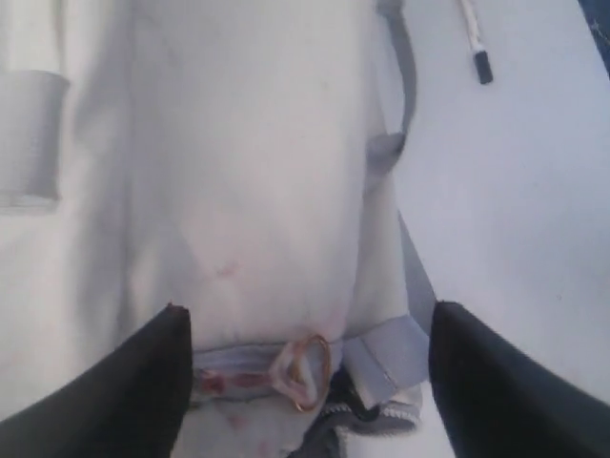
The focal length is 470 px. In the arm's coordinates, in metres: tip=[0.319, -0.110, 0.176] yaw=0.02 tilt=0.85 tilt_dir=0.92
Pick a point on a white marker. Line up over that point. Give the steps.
White marker: at (474, 38)
Spot straight below the gripper: (209, 334)
Error right in the image ~ 0.305 m
Error up in the image ~ 0.290 m
Image right, in the arm's axes = (cos(yaw), sin(yaw)) = (cos(0.02), sin(0.02)) = (1.000, 0.020)
Image up, in the arm's axes = (-sin(yaw), cos(yaw)) = (-0.020, 1.000)
Move = error right * image right + error up * image up = 0.305 * (1.000, 0.020) + 0.290 * (-0.020, 1.000) = (0.299, 0.296) m
Goal = tip + move = (0.319, -0.110) + (0.299, 0.296) = (0.618, 0.186) m
Distance to move = sqrt(0.299**2 + 0.296**2) = 0.421 m
Lined up before the move (within 0.02 m)? 0.421 >= 0.02, so no
